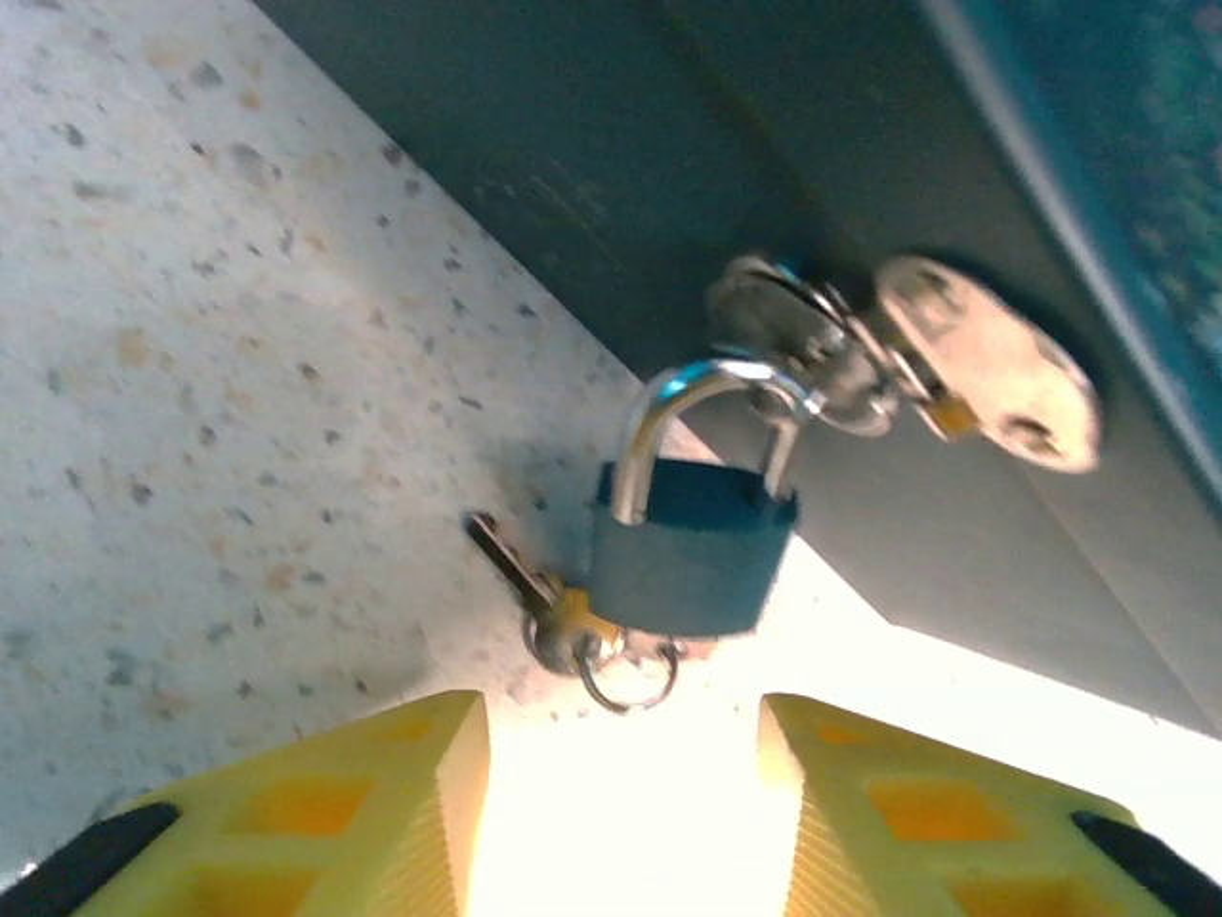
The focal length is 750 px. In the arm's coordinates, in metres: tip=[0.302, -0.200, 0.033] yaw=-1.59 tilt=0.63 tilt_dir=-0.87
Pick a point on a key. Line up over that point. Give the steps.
Key: at (512, 564)
Going straight down, the gripper lands at: (558, 680)
Error right in the image ≈ -0.007 m
Error up in the image ≈ 0.018 m
Image right, in the arm's axes = (cos(yaw), sin(yaw)) = (cos(-1.59), sin(-1.59)) = (-0.019, -1.000)
Image up, in the arm's axes = (-sin(yaw), cos(yaw)) = (1.000, -0.019)
Move = error right × image right + error up × image up = -0.007 × (-0.019, -1.000) + 0.018 × (1.000, -0.019) = (0.018, 0.007) m
New position = tip + move = (0.302, -0.200) + (0.018, 0.007) = (0.320, -0.193) m
Distance to move = √(0.018² + 0.007²) = 0.019 m
Lined up to begin with (within 0.02 m)? 0.019 < 0.02, so yes
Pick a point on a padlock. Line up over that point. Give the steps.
Padlock: at (692, 551)
Going straight down, the gripper lands at: (558, 680)
Error right in the image ≈ 0.004 m
Error up in the image ≈ 0.024 m
Image right, in the arm's axes = (cos(yaw), sin(yaw)) = (cos(-1.59), sin(-1.59)) = (-0.019, -1.000)
Image up, in the arm's axes = (-sin(yaw), cos(yaw)) = (1.000, -0.019)
Move = error right × image right + error up × image up = 0.004 × (-0.019, -1.000) + 0.024 × (1.000, -0.019) = (0.024, -0.004) m
New position = tip + move = (0.302, -0.200) + (0.024, -0.004) = (0.326, -0.204) m
Distance to move = √(0.024² + (-0.004)²) = 0.024 m
Lined up to begin with (within 0.02 m)? 0.024 ≥ 0.02, so no
